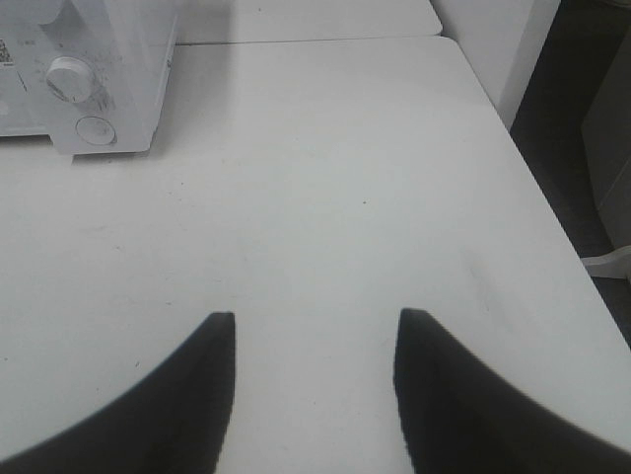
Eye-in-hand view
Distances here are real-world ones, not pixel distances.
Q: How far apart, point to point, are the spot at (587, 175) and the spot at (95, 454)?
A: I'd say 187.3cm.
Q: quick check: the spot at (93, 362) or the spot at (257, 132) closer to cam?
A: The spot at (93, 362) is the nearer one.
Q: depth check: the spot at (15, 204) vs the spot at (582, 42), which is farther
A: That's the spot at (582, 42).
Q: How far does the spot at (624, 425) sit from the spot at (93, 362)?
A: It comes to 38.7cm.
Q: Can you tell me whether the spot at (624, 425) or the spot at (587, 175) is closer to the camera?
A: I'd say the spot at (624, 425).
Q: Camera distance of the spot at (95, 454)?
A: The camera is 6.3cm from the spot at (95, 454).
